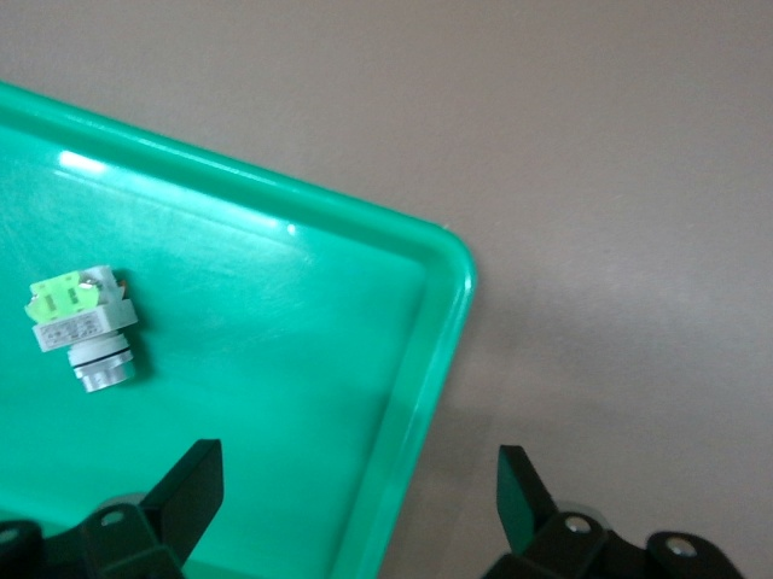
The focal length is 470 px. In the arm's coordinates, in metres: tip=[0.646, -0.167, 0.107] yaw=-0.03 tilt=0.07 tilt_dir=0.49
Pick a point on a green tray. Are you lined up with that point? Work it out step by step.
Green tray: at (399, 398)
Where the gripper would land: (362, 391)
Error right in the picture ≈ 0.021 m
Error up in the picture ≈ -0.003 m
Picture right, in the arm's axes = (cos(yaw), sin(yaw)) = (cos(-0.03), sin(-0.03)) = (1.000, -0.030)
Picture up, in the arm's axes = (-sin(yaw), cos(yaw)) = (0.030, 1.000)
Move = error right * picture right + error up * picture up = 0.021 * (1.000, -0.030) + (-0.003) * (0.030, 1.000) = (0.021, -0.004) m
Target = tip + move = (0.646, -0.167) + (0.021, -0.004) = (0.667, -0.171) m
Distance to move = sqrt(0.021^2 + (-0.004)^2) = 0.021 m
Lined up (within 0.02 m)? 0.021 >= 0.02, so no
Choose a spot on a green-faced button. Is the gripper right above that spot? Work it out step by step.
Green-faced button: at (82, 328)
Where the gripper would land: (362, 391)
Error right in the picture ≈ -0.138 m
Error up in the picture ≈ 0.043 m
Picture right, in the arm's axes = (cos(yaw), sin(yaw)) = (cos(-0.03), sin(-0.03)) = (1.000, -0.030)
Picture up, in the arm's axes = (-sin(yaw), cos(yaw)) = (0.030, 1.000)
Move = error right * picture right + error up * picture up = -0.138 * (1.000, -0.030) + 0.043 * (0.030, 1.000) = (-0.137, 0.047) m
Target = tip + move = (0.646, -0.167) + (-0.137, 0.047) = (0.509, -0.120) m
Distance to move = sqrt((-0.137)^2 + 0.047^2) = 0.145 m
Lined up (within 0.02 m)? 0.145 >= 0.02, so no
